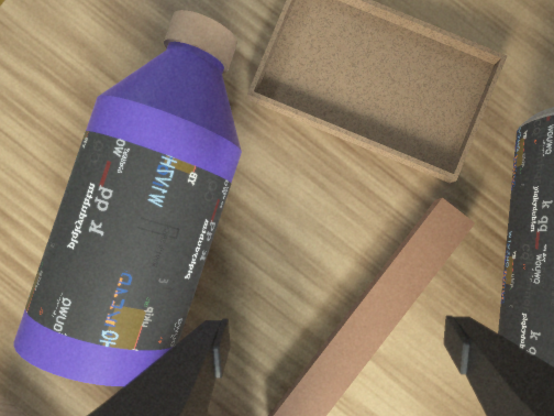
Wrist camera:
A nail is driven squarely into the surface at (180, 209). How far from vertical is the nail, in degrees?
43
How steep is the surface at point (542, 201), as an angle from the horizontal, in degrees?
67
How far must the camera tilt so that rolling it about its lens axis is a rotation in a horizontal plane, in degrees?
5
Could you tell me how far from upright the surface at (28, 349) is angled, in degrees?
61
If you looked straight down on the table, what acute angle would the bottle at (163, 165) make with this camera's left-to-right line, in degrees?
72
